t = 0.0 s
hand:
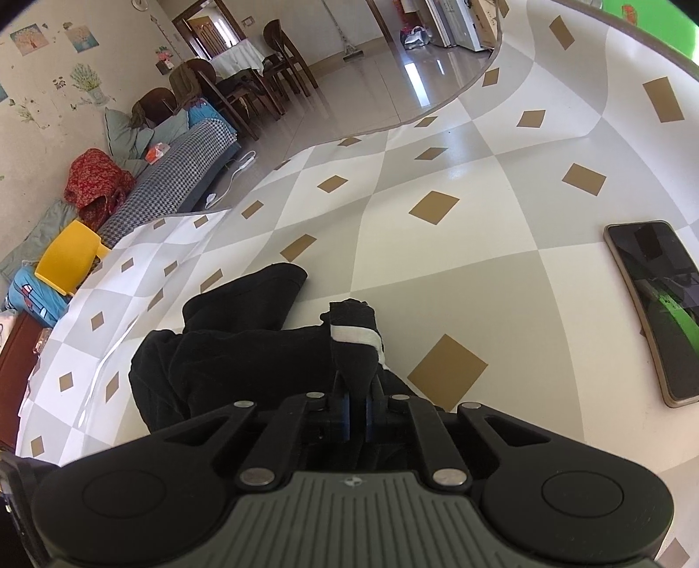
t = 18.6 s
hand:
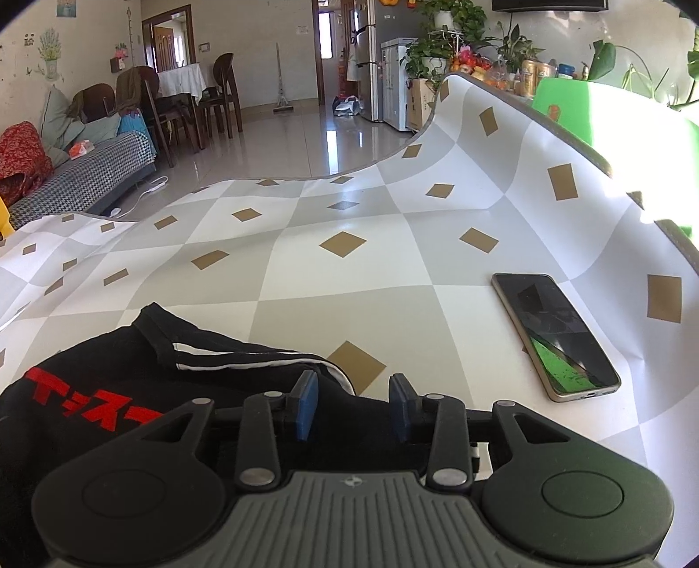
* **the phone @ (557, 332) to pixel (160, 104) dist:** 2643 mm
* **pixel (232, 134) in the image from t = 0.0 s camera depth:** 2031 mm
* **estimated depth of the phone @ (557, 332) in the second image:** 247 mm
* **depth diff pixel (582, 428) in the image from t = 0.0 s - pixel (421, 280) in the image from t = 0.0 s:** -137 mm
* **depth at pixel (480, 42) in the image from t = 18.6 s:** 1496 mm
